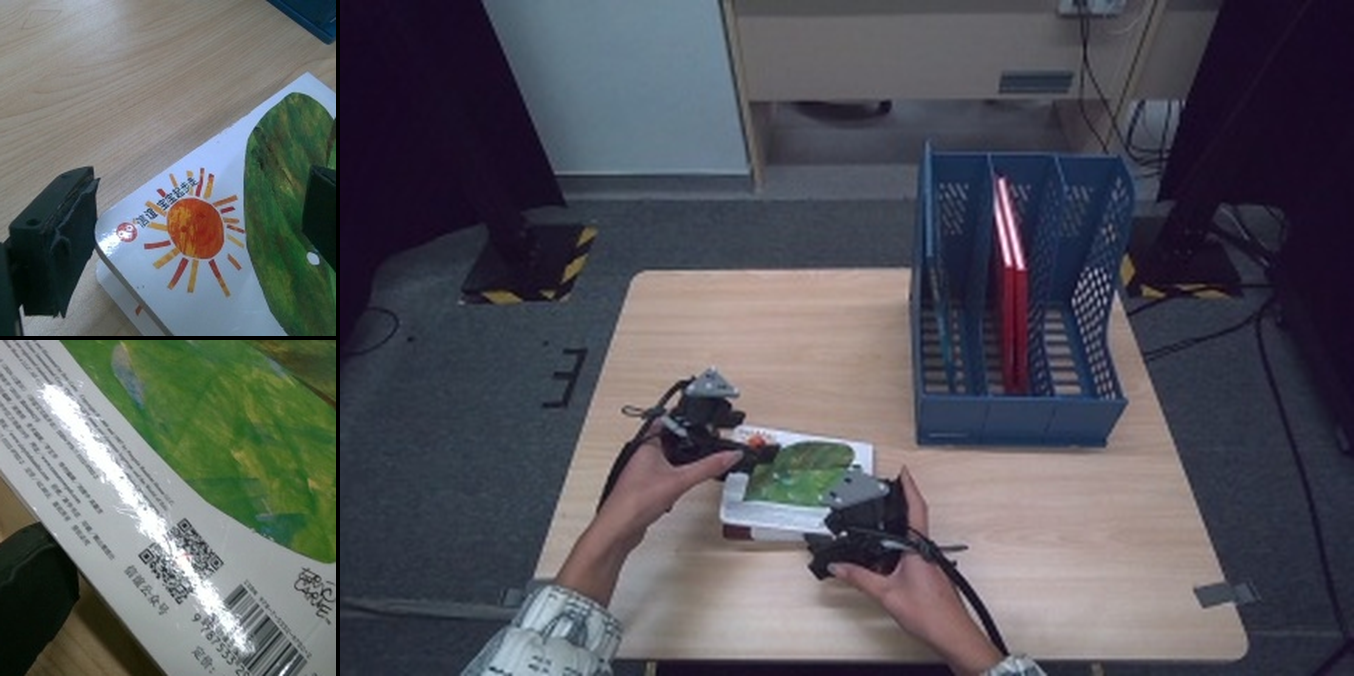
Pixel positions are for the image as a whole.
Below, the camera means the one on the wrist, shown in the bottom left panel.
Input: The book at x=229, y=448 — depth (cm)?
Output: That's 8.4 cm.
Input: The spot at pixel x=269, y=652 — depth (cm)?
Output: That's 6.7 cm.
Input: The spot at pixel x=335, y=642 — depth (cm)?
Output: That's 7.0 cm.
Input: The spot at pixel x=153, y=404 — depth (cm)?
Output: That's 8.6 cm.
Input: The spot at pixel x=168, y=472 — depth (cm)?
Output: That's 8.0 cm.
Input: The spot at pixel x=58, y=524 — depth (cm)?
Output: That's 7.3 cm.
